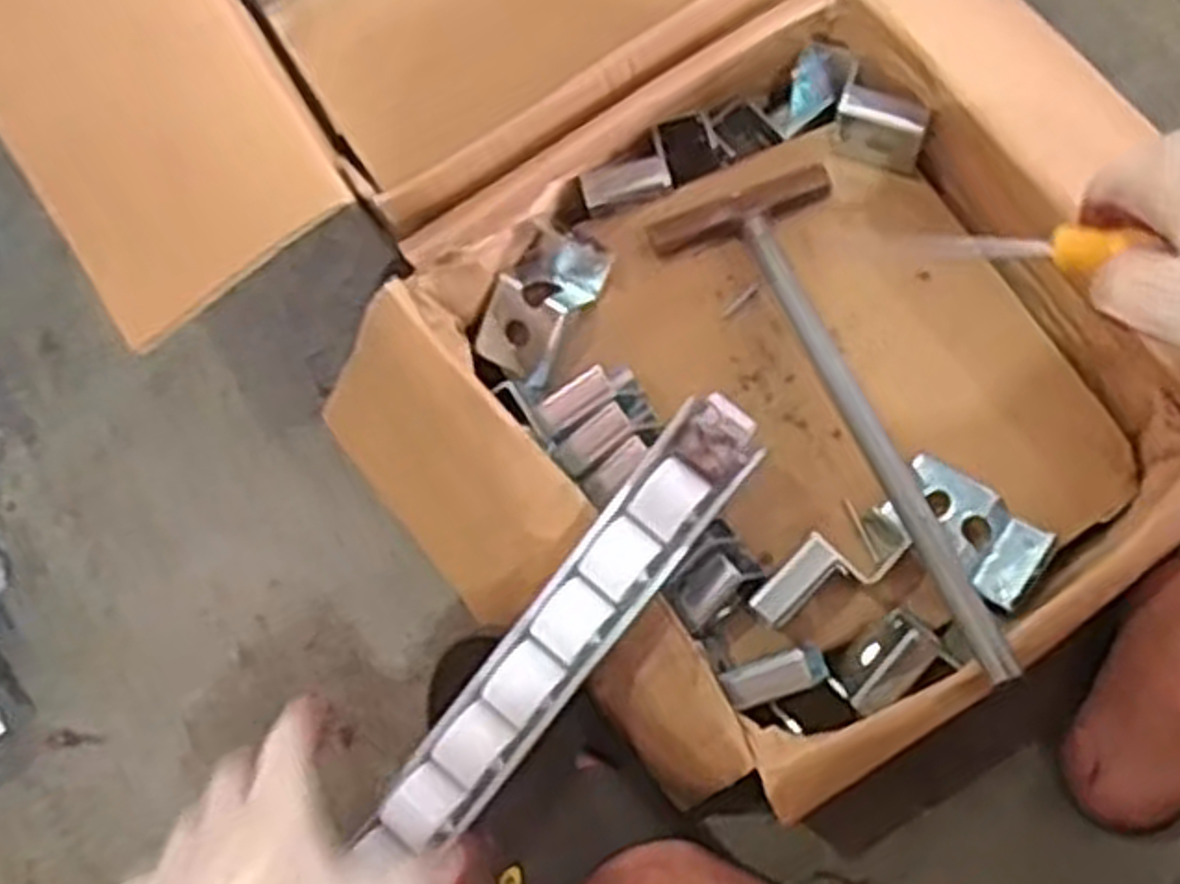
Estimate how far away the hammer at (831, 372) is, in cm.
61.7
